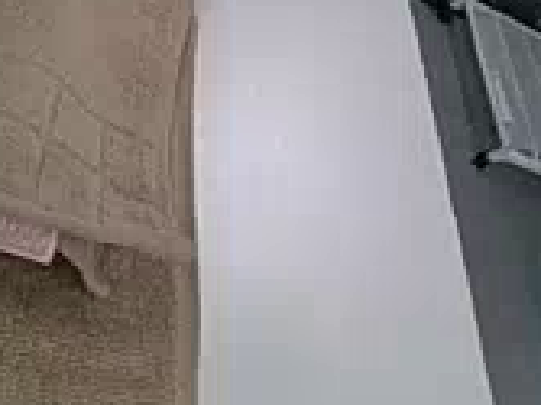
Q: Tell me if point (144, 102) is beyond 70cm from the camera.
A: no
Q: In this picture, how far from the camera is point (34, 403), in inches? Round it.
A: Point (34, 403) sits about 9in away.
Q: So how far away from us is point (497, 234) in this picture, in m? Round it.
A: Its depth is about 1.90m.
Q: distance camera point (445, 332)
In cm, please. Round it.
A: It's 38cm away.
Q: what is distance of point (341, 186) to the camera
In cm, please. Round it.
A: I'd say 38cm.
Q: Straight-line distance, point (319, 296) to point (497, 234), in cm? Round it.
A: They're about 165cm apart.
